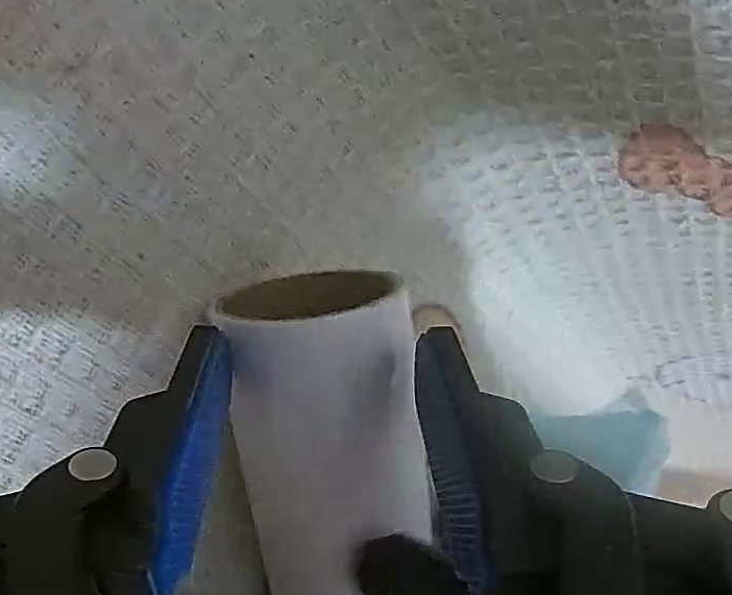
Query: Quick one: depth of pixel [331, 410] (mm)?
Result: It's about 130 millimeters away.
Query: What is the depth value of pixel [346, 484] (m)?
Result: Estimated at 0.137 meters.
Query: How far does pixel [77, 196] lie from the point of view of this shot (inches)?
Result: Pixel [77, 196] sits about 4.4 inches away.
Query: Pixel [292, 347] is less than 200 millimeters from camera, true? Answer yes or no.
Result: yes
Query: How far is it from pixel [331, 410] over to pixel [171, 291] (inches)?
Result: About 1.6 inches, straight-line.
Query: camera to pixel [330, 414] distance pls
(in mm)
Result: That's 130 millimeters.
